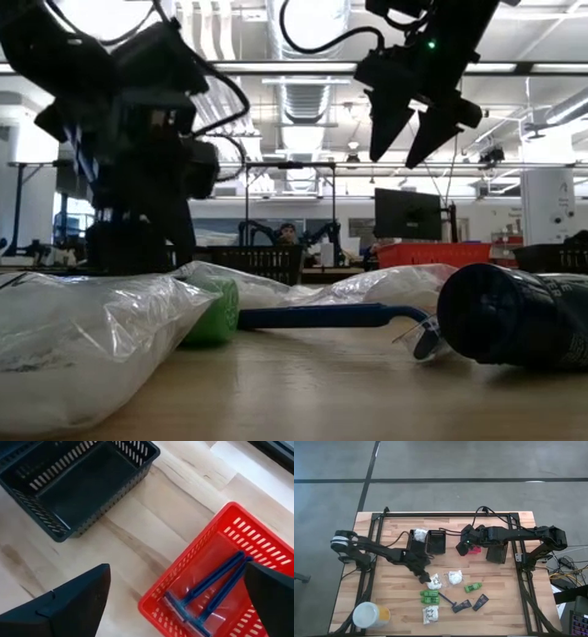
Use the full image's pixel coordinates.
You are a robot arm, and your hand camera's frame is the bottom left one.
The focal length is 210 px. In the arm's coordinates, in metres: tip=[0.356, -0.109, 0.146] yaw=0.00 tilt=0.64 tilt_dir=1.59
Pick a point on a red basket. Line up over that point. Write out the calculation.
Red basket: pixel (240, 603)
Spot straight below the gripper: (173, 589)
Gap right in the picture ≈ 0.082 m
Gap up in the picture ≈ -0.016 m
Picture right, in the arm's axes = (cos(yaw), sin(yaw)) = (cos(0.00), sin(0.00)) = (1.000, 0.000)
Picture up, in the arm's axes = (-sin(yaw), cos(yaw)) = (0.000, 1.000)
Move = gap right × picture right + gap up × picture up = 0.082 × (1.000, 0.000) + (-0.016) × (0.000, 1.000) = (0.082, -0.016) m
Target = tip + move = (0.356, -0.109) + (0.082, -0.016) = (0.438, -0.125) m
Distance to move = √(0.082² + (-0.016)²) = 0.084 m
Lined up to begin with (within 0.02 m)? 0.084 ≥ 0.02, so no
